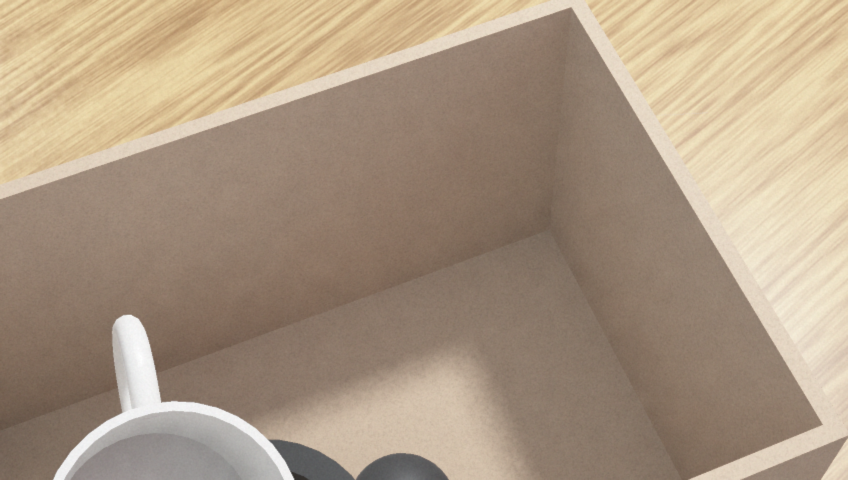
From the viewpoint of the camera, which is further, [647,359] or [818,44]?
[818,44]

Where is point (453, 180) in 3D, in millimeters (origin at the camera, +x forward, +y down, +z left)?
(583, -26, -13)

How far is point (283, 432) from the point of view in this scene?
605mm

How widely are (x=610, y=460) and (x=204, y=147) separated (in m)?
0.234

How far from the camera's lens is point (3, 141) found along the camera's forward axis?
0.697 m

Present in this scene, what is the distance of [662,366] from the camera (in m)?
0.558

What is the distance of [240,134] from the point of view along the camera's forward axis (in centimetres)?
49.7

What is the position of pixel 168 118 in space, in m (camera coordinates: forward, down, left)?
(0.701, -0.064, 0.135)

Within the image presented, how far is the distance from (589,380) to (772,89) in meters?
0.199

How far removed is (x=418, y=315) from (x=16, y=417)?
19.1 cm

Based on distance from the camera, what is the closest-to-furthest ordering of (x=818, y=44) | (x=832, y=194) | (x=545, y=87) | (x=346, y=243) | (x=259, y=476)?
(x=259, y=476) → (x=545, y=87) → (x=346, y=243) → (x=832, y=194) → (x=818, y=44)

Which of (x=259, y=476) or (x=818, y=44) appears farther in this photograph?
(x=818, y=44)

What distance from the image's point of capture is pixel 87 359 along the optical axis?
58.7 cm

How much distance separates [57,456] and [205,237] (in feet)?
0.453

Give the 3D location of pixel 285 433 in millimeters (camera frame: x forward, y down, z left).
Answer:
(604, 88, 63)

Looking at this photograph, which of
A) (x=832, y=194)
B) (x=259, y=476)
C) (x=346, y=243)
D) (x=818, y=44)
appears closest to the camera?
(x=259, y=476)

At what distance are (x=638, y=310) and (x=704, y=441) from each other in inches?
2.43

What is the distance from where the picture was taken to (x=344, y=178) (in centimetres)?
54.8

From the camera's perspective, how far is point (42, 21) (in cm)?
73.8

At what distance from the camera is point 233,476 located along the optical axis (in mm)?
524

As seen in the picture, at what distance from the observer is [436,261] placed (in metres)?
0.637

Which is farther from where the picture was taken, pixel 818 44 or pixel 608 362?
pixel 818 44

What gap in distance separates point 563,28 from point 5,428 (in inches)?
12.33
